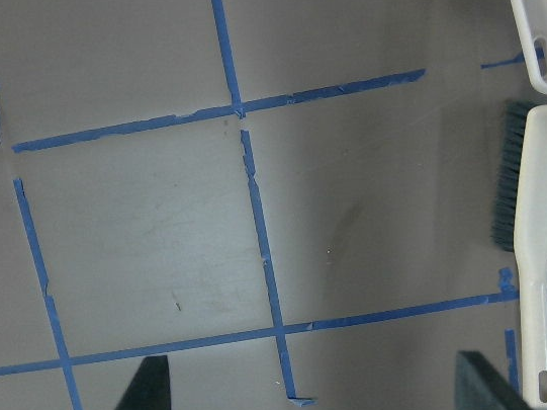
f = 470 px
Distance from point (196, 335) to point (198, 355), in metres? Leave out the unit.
0.024
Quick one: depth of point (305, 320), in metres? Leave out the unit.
0.504
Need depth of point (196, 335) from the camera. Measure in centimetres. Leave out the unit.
51.1
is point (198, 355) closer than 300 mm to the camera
Nope.
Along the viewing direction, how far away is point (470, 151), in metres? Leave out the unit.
0.463
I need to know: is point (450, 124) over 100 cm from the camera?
Nope.
